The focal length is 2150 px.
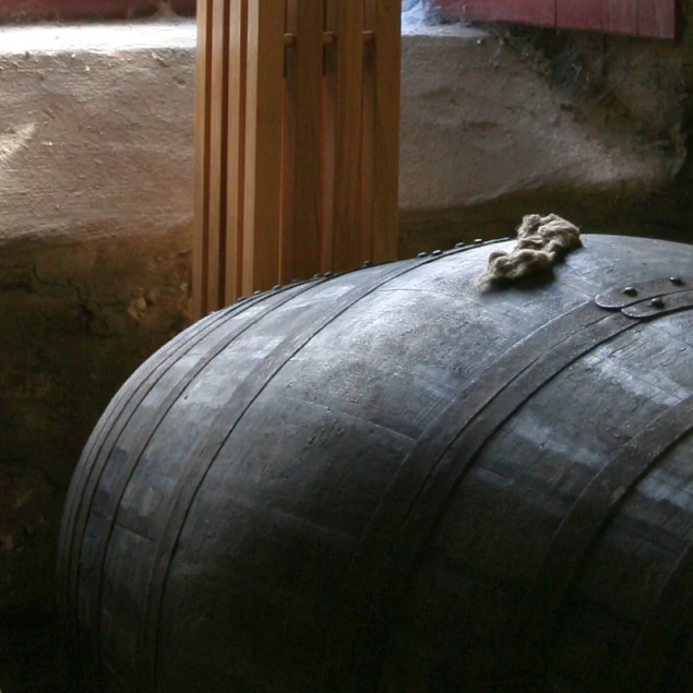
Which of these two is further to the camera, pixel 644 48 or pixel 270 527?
pixel 644 48

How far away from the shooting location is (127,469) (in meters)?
2.27

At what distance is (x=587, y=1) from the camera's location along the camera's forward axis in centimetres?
325

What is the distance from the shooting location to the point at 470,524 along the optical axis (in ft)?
6.03

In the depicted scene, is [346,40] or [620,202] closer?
[346,40]

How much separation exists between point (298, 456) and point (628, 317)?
330mm

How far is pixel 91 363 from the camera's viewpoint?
9.85 ft

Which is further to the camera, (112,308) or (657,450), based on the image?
(112,308)

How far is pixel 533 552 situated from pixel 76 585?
0.69 metres

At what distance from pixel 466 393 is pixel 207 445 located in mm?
322

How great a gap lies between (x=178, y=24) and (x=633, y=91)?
71 cm

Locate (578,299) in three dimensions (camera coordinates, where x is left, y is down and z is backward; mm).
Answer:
(-218, -44, -2016)

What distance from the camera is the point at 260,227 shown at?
8.70 ft

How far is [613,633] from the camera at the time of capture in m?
1.71

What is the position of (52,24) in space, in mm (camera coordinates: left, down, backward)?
(451, -495, -3325)

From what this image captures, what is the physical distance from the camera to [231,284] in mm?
2760

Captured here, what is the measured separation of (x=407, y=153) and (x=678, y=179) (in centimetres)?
41

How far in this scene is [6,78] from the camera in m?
3.08

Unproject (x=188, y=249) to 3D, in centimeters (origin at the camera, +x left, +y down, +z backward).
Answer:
(22, -14, -305)

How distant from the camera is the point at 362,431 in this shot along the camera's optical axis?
1.96m

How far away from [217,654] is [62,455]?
105 centimetres

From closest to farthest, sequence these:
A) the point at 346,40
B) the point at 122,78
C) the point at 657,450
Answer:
the point at 657,450 → the point at 346,40 → the point at 122,78

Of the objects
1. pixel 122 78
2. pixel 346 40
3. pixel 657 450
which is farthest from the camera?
pixel 122 78
